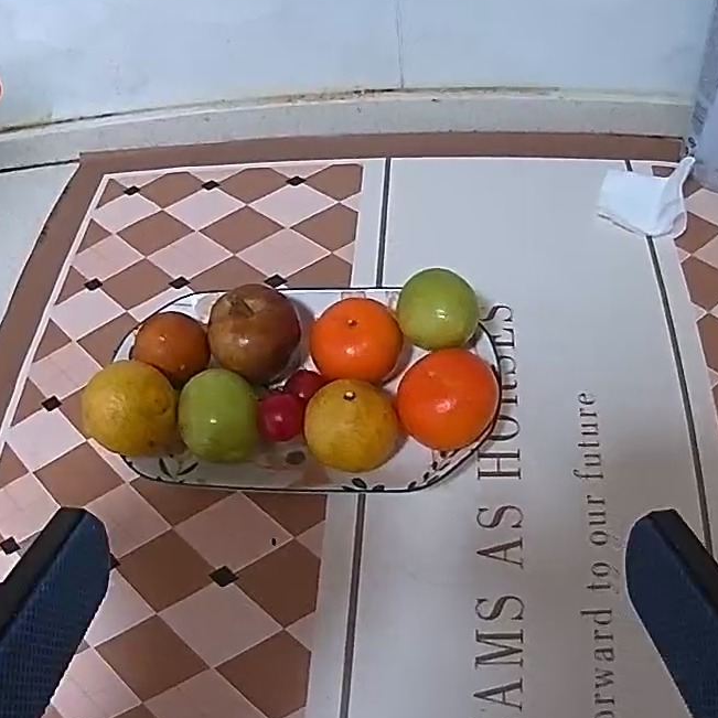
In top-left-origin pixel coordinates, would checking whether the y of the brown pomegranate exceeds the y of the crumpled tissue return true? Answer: yes
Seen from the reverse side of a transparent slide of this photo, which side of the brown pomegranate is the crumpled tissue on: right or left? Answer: left
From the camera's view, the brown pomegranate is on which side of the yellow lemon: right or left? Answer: right
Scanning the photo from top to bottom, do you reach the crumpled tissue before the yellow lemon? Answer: yes
